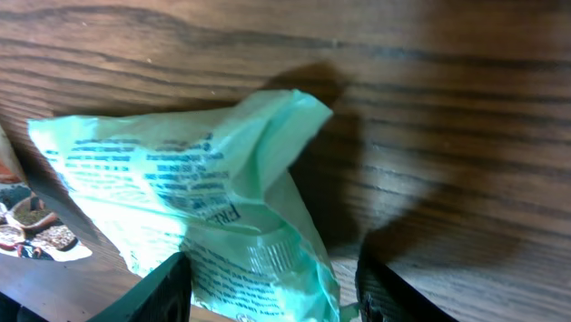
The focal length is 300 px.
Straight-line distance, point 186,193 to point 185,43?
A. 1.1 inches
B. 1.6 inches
B.
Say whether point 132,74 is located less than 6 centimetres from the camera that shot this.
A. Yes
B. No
B.
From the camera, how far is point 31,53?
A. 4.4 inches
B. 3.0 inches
A.
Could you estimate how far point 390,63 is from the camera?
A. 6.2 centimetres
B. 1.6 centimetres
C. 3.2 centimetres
A.
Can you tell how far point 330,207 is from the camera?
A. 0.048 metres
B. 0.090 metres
B.
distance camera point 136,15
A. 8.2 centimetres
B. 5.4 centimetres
A.
